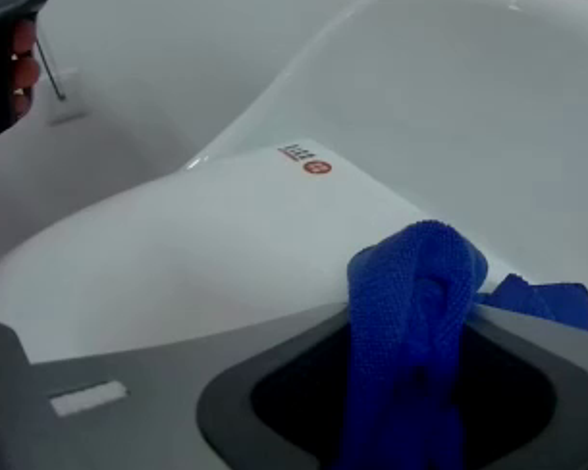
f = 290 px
The tank at (509,74) lies at roughly 145 mm from the camera.
The camera is separated from the small red sticker at (307,160) by 235 mm.
The nearer to the camera, of the point at (278,120) and the point at (199,120), is the point at (278,120).
From the lens, the point at (567,274) is about 146 mm away.
The estimated depth of the point at (531,51) from the camera is 126 mm.
